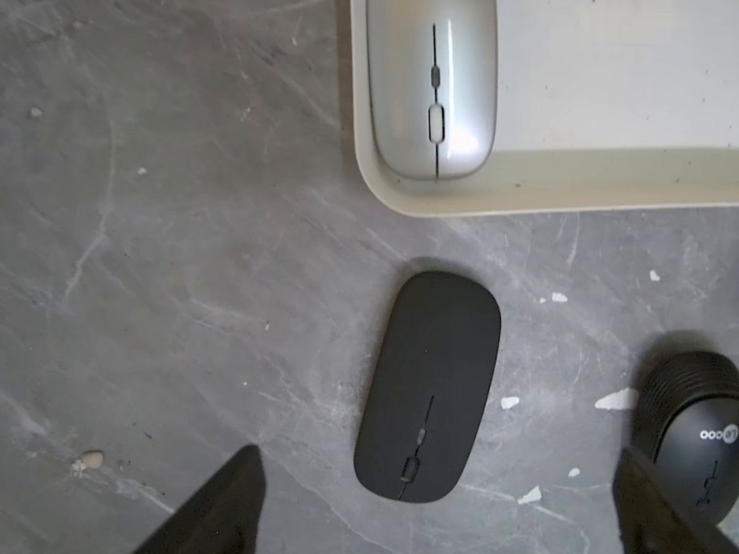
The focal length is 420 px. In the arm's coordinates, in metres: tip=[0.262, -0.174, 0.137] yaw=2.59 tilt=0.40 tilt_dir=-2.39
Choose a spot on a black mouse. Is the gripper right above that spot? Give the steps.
Black mouse: at (435, 365)
Where the gripper would land: (405, 319)
Error right in the picture: about 0.015 m
Error up in the picture: about -0.021 m
Picture right, in the arm's axes = (cos(yaw), sin(yaw)) = (cos(2.59), sin(2.59)) = (-0.852, 0.524)
Picture up, in the arm's axes = (-sin(yaw), cos(yaw)) = (-0.524, -0.852)
Move = error right * picture right + error up * picture up = 0.015 * (-0.852, 0.524) + (-0.021) * (-0.524, -0.852) = (-0.002, 0.026) m
Target = tip + move = (0.262, -0.174) + (-0.002, 0.026) = (0.260, -0.148) m
Distance to move = sqrt((-0.002)^2 + 0.026^2) = 0.026 m
Lined up (within 0.02 m)? 0.026 >= 0.02, so no
